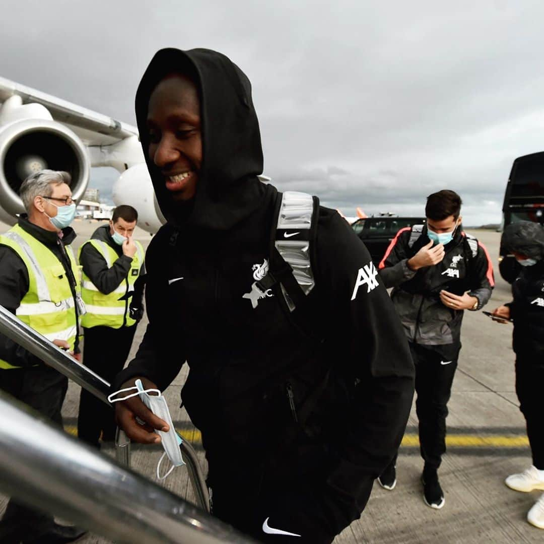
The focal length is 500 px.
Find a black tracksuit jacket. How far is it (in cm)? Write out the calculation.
Location: (266, 337)
Edges: (158, 53), (358, 510)
Size in pixels = sqrt((358 - 158)^2 + (510 - 53)^2) = 499 px
True size: about 91.4 cm
Distance from the camera = focal length * true size / size in pixels = 500 * 91.4 / 499 = 91.6 cm
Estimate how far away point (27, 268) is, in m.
1.312
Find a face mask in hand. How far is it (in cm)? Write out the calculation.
Location: (162, 413)
Edges: (136, 381), (179, 466)
Size in pixels = sqrt((179 - 136)^2 + (466 - 381)^2) = 95 px
True size: about 17.4 cm
Distance from the camera = focal length * true size / size in pixels = 500 * 17.4 / 95 = 91.6 cm
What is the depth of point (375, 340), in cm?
86.3
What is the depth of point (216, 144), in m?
0.893
